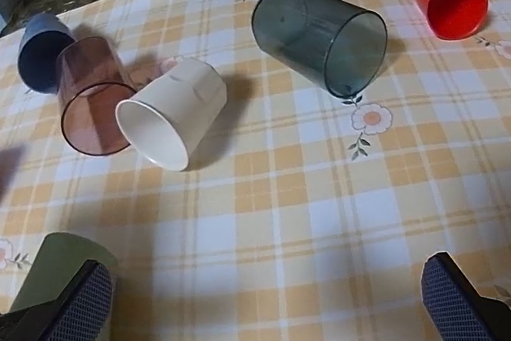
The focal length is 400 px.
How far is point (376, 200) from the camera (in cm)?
25.1
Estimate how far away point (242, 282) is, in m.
0.237
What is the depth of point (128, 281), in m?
0.250
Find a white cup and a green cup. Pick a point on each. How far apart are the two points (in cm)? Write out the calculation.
White cup: pixel (174, 110), depth ≈ 25.9 cm
Green cup: pixel (63, 253), depth ≈ 21.6 cm
Difference in the image plane ≈ 10.9 cm
Depth difference = 25.9 − 21.6 = 4.3 cm
Distance = √(difference in the image plane² + depth difference²) = √(10.9² + 4.3²) = 11.7 cm
